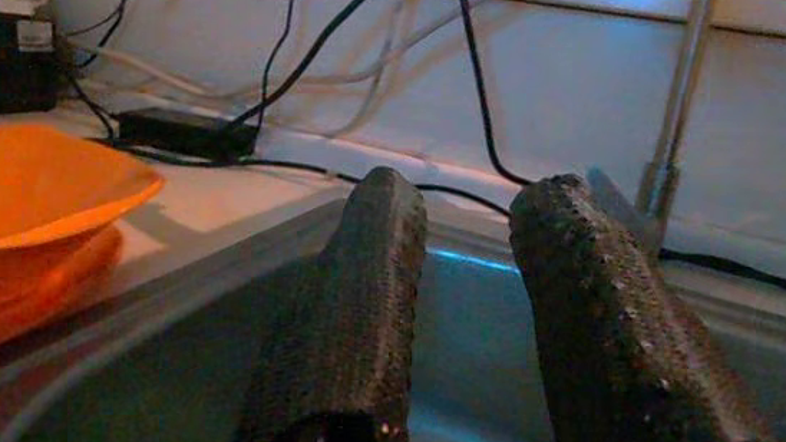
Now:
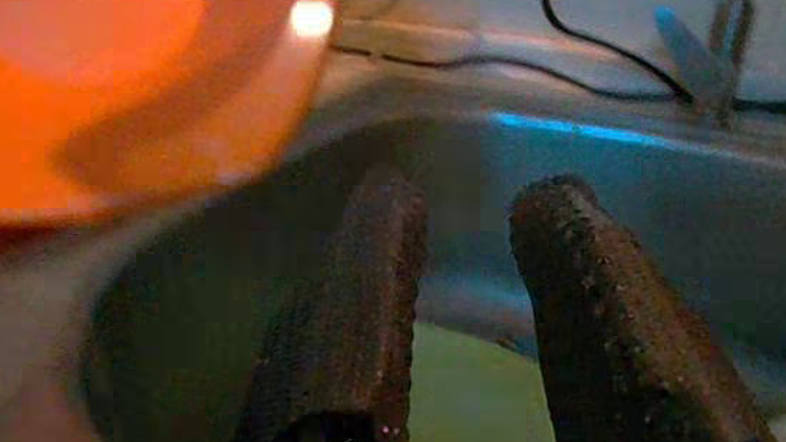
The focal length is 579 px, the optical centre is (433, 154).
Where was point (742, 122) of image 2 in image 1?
[666, 271]
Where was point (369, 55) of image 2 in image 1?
[325, 172]
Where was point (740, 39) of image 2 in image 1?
[664, 199]
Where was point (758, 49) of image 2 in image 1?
[681, 205]
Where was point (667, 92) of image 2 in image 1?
hidden
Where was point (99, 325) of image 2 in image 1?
out of view
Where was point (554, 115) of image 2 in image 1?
[492, 253]
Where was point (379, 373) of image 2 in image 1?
on the gripper
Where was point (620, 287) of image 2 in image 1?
on the gripper
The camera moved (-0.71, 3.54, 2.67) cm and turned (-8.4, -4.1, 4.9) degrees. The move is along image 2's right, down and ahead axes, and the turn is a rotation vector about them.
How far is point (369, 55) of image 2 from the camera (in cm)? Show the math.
Same point in image 1: (325, 172)
Lens distortion: small
Corrected for the turn = (325, 172) rotated by (8.4, 4.1, -4.9) degrees = (365, 95)
Parallax in y = 95 − 55 = 40 px
Pixels from centre = 95 − 154 = -59 px
Depth = (focal length × move down − pixels from centre × move ahead) / parallax = (579 × 3.54 − (-59) × 2.67) / 40 = (2049.66 − (-157.53)) / 40 = 2207.19 / 40 = 55.2 cm
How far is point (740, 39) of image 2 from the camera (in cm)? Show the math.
Same point in image 1: (664, 199)
Lens distortion: small
Corrected for the turn = (664, 199) rotated by (8.4, 4.1, -4.9) degrees = (713, 92)
Parallax in y = 92 − 39 = 53 px
Pixels from centre = 92 − 154 = -62 px
Depth = (focal length × move down − pixels from centre × move ahead) / parallax = (579 × 3.54 − (-62) × 2.67) / 53 = (2049.66 − (-165.54)) / 53 = 2215.2 / 53 = 41.8 cm
